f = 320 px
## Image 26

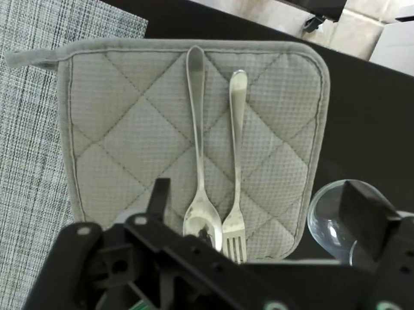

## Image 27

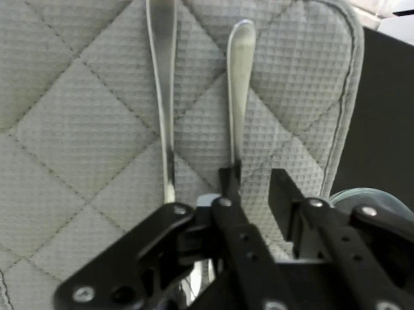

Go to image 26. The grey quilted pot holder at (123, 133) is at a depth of 24 cm.
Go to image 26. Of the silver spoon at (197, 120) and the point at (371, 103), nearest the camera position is the silver spoon at (197, 120).
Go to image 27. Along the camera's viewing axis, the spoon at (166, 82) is 15 cm out.
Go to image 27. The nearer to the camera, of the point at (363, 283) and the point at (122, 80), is the point at (363, 283).
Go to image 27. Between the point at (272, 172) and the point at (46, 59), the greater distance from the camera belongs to the point at (272, 172).
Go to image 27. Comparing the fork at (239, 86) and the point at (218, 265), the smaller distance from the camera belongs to the point at (218, 265).
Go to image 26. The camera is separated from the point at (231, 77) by 23 cm.
